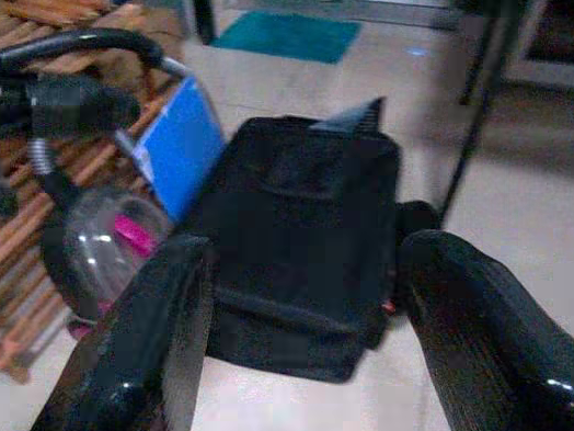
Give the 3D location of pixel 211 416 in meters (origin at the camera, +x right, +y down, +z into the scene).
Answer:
(-0.127, 0.337, 0.747)

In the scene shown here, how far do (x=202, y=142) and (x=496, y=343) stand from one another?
954 millimetres

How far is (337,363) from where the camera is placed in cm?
72.4

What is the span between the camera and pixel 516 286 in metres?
0.074

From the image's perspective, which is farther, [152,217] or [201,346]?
[152,217]

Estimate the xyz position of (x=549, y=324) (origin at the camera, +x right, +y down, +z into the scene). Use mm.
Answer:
(38, 16, 66)

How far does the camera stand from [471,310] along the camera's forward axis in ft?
0.237

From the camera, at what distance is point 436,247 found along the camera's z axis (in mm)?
86

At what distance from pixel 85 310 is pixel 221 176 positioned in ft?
1.095

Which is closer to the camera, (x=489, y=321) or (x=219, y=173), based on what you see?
(x=489, y=321)

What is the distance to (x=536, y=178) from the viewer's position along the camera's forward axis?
1070mm

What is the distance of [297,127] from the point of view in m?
0.916

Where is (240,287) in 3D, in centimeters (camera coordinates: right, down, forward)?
(-6.9, 10.6, 65.4)

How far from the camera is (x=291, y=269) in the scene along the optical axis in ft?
2.232

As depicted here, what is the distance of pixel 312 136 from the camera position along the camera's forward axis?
902 mm

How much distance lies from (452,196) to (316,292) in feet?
1.314

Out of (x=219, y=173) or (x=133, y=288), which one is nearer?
(x=133, y=288)

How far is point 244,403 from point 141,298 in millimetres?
757

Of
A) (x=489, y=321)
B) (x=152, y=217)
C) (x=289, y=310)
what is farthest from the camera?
(x=152, y=217)

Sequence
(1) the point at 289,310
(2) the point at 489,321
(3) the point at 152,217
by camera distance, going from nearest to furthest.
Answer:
(2) the point at 489,321
(1) the point at 289,310
(3) the point at 152,217

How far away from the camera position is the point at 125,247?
0.706 metres

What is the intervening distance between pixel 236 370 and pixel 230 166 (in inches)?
14.96

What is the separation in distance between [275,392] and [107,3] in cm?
77.1
